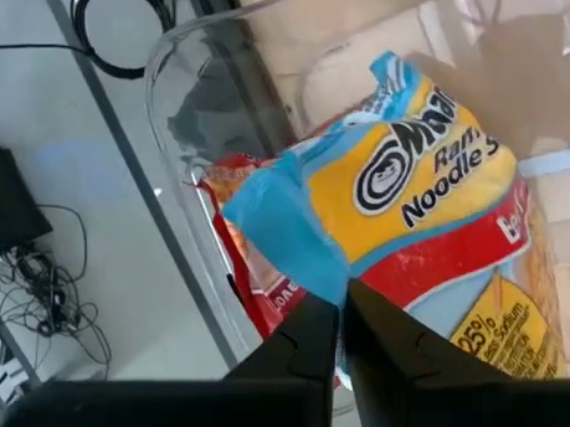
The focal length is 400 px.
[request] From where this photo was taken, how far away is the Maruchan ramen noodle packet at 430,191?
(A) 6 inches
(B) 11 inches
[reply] A
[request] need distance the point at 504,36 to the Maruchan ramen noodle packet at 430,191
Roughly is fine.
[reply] 4 inches
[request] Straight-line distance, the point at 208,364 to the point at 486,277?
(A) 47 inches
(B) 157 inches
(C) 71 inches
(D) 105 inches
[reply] C
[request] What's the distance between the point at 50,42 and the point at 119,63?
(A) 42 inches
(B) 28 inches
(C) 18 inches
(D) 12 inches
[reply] C
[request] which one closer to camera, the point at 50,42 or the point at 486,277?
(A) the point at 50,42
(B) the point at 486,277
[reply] B
